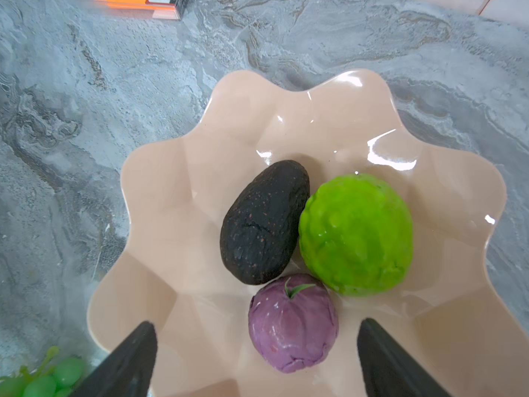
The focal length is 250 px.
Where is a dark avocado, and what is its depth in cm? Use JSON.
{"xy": [260, 224], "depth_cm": 16.9}
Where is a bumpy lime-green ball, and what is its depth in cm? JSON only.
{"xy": [355, 221], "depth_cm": 13.9}
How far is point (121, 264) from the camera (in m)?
0.17
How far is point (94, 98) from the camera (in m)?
0.29
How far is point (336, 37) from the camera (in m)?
0.27
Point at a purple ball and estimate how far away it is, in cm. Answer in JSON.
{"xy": [292, 325], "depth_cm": 14.6}
